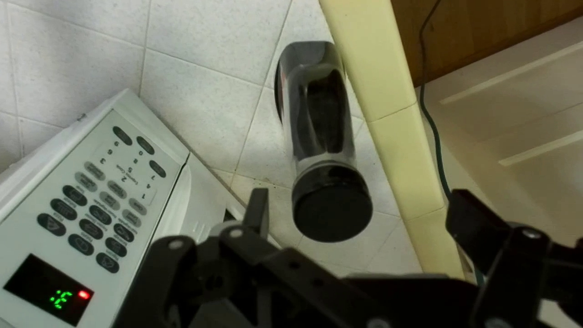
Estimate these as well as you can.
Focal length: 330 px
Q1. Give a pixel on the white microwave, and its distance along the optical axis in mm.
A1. [181, 214], 253 millimeters

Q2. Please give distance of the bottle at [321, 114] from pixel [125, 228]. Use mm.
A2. about 145 millimeters

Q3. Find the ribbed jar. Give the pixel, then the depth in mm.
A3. no ribbed jar in view

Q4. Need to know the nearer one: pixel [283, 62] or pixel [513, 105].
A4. pixel [283, 62]

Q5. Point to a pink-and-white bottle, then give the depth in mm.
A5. not in frame

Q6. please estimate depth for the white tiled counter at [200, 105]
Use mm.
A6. about 326 millimeters

